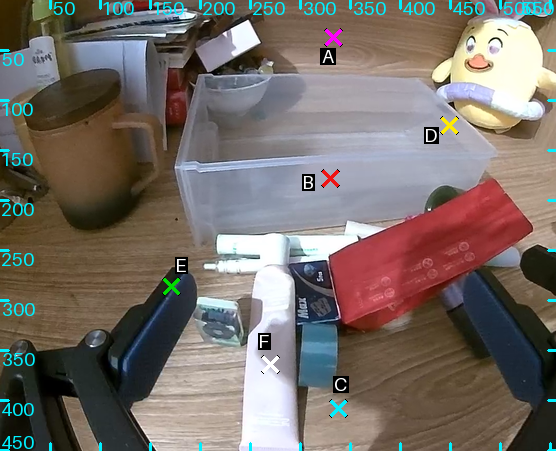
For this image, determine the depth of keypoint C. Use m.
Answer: 0.166 meters.
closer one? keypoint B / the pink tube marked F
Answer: The pink tube marked F.
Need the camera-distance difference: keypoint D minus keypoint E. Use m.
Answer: 0.180 meters.
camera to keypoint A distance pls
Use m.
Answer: 0.395 meters.
